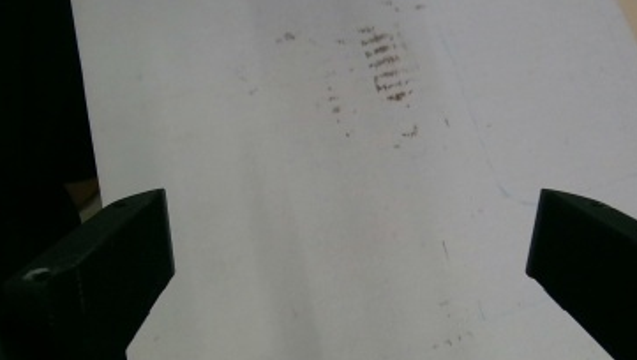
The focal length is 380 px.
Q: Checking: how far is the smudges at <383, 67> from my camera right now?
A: 32.8 cm.
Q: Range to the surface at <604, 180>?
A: 33.6 cm.
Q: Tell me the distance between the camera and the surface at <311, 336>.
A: 26.9 cm.
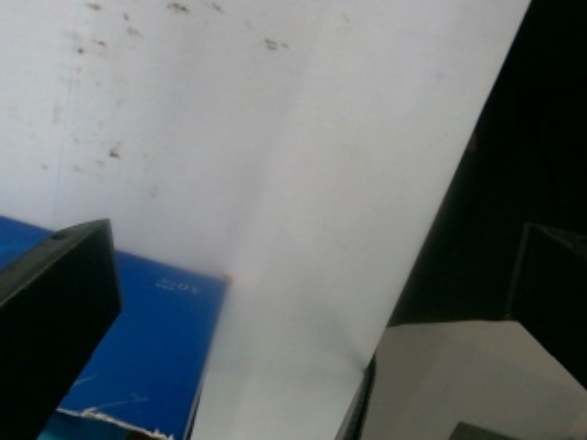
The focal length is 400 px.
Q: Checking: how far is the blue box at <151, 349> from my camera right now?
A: 23.1 cm.
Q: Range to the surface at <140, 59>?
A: 28.2 cm.
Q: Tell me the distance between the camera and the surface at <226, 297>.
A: 34.5 cm.
